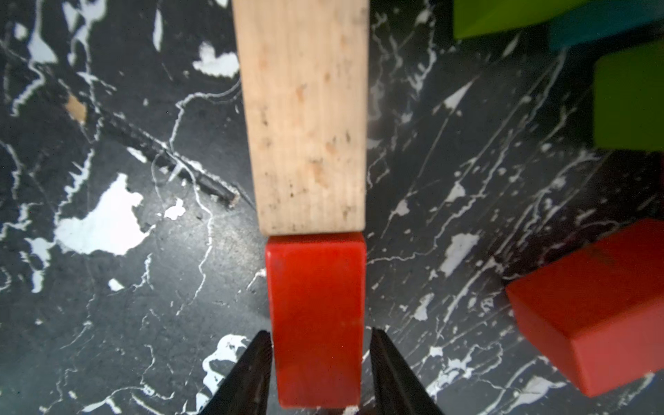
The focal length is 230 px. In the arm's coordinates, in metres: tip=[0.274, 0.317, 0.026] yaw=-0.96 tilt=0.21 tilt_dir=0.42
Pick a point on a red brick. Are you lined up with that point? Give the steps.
Red brick: pixel (315, 305)
Spot straight below the gripper: (325, 342)
Gap right in the picture ≈ -0.004 m
Gap up in the picture ≈ 0.028 m
Picture right, in the arm's axes = (cos(yaw), sin(yaw)) = (cos(-0.96), sin(-0.96)) = (0.574, -0.819)
Picture up, in the arm's axes = (-sin(yaw), cos(yaw)) = (0.819, 0.574)
Move = gap right * picture right + gap up * picture up = -0.004 * (0.574, -0.819) + 0.028 * (0.819, 0.574) = (0.021, 0.019) m
New position = tip + move = (0.274, 0.317) + (0.021, 0.019) = (0.295, 0.336) m
Distance to move = sqrt(0.021^2 + 0.019^2) = 0.028 m
Lined up (within 0.02 m)? 0.028 >= 0.02, so no
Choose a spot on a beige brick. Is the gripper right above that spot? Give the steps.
Beige brick: pixel (308, 118)
Spot straight below the gripper: (325, 342)
Gap right in the picture ≈ -0.005 m
Gap up in the picture ≈ 0.079 m
Picture right, in the arm's axes = (cos(yaw), sin(yaw)) = (cos(-0.96), sin(-0.96)) = (0.574, -0.819)
Picture up, in the arm's axes = (-sin(yaw), cos(yaw)) = (0.819, 0.574)
Move = gap right * picture right + gap up * picture up = -0.005 * (0.574, -0.819) + 0.079 * (0.819, 0.574) = (0.062, 0.049) m
New position = tip + move = (0.274, 0.317) + (0.062, 0.049) = (0.336, 0.366) m
Distance to move = sqrt(0.062^2 + 0.049^2) = 0.079 m
Lined up (within 0.02 m)? 0.079 >= 0.02, so no
